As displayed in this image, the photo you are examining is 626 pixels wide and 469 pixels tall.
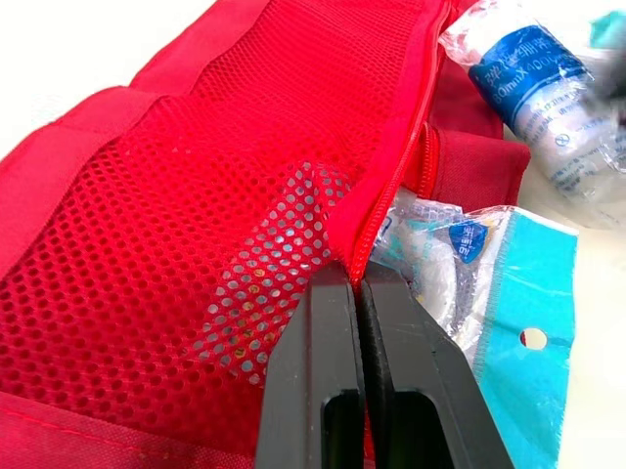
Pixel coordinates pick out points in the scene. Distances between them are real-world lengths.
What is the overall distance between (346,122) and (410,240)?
5.9 centimetres

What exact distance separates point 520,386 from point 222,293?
76mm

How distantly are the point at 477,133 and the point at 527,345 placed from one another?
0.105m

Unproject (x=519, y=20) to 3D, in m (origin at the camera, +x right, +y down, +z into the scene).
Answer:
(0.086, -0.090, 0.157)

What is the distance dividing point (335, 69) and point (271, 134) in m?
0.050

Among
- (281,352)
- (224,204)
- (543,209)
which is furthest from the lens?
(543,209)

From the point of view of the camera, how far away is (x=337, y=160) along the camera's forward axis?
0.129 m

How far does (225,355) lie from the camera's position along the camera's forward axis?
3.63 inches

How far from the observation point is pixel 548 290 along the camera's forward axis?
0.099 meters

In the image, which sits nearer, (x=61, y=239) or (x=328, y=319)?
(x=328, y=319)

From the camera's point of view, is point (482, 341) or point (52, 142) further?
point (52, 142)

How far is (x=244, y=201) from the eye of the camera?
0.118m

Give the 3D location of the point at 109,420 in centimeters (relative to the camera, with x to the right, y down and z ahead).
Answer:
(-4.4, 3.9, 8.2)

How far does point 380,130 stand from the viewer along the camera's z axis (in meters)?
0.141

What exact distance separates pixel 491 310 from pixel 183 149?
105 millimetres

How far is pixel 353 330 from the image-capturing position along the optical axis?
66 mm

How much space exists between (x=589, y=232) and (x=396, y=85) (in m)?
0.094

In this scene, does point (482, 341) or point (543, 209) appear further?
point (543, 209)

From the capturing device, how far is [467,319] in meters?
0.095

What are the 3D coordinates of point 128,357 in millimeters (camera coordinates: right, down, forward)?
(-43, 28, 90)

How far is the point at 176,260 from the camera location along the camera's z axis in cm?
10.5

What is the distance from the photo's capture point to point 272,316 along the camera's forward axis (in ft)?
0.326

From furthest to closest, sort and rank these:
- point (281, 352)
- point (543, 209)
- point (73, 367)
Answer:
point (543, 209) > point (73, 367) > point (281, 352)
